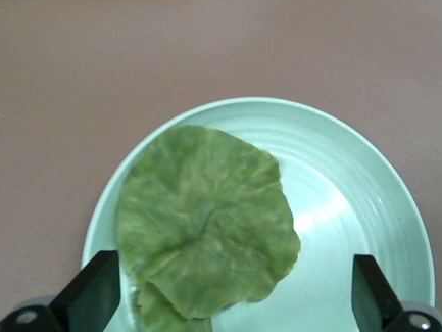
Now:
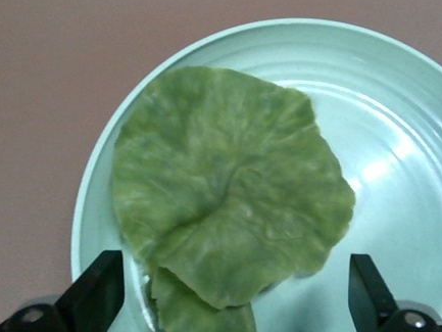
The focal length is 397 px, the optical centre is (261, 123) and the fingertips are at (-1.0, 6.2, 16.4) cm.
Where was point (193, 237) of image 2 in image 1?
[175, 261]
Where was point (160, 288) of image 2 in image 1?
[145, 298]
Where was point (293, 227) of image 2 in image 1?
[251, 262]
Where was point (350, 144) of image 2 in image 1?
[304, 201]
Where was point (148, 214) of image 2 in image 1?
[142, 239]
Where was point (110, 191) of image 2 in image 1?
[115, 217]
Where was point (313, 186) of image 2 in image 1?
[270, 233]
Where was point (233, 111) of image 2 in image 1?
[217, 164]
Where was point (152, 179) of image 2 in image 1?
[148, 212]
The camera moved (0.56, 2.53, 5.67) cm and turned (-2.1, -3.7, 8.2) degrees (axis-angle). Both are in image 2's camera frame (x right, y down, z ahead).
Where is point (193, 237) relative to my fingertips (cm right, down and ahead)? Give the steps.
Match in image 1: (175, 261)
Lens distortion: small
Without the rotation = (175, 261) rotated by (2.1, 3.7, -8.2) degrees = (221, 252)
Shift in x = 221 - 193 = 28 px
Pixels from centre = 221 - 261 = -40 px
Depth = (focal length * move right - pixels from centre * move ahead) / shift = (397 * 0.56 - (-40) * 5.67) / 28 = (222.32 - (-226.8)) / 28 = 449.12 / 28 = 16.0 cm
Right of the camera = (x - centre x) * depth / focal length = (193 - 261) * 16.0 / 397 = -2.7 cm
Down from the camera = (y - centre y) * depth / focal length = (237 - 123) * 16.0 / 397 = 4.6 cm
Offset = (right, down, depth) - fingertips = (-2.7, 4.6, 16.0) - (-1.0, 6.2, 16.4) = (-1.7, -1.6, -0.4) cm
Between the fingers? maybe
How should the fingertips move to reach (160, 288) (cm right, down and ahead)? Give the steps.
Match in image 1: (145, 298)
Lens distortion: small
Without the rotation = (145, 298) rotated by (2.1, 3.7, -8.2) degrees = (198, 291)
Shift in x = 198 - 160 = 38 px
Pixels from centre = 198 - 261 = -63 px
Depth = (focal length * move right - pixels from centre * move ahead) / shift = (397 * 0.56 - (-63) * 5.67) / 38 = (222.32 - (-357.21)) / 38 = 579.53 / 38 = 15.3 cm
Right of the camera = (x - centre x) * depth / focal length = (160 - 261) * 15.3 / 397 = -3.9 cm
Down from the camera = (y - centre y) * depth / focal length = (288 - 123) * 15.3 / 397 = 6.4 cm
Offset = (right, down, depth) - fingertips = (-3.9, 6.4, 15.3) - (-1.0, 6.2, 16.4) = (-2.9, 0.2, -1.1) cm
Between the fingers? maybe
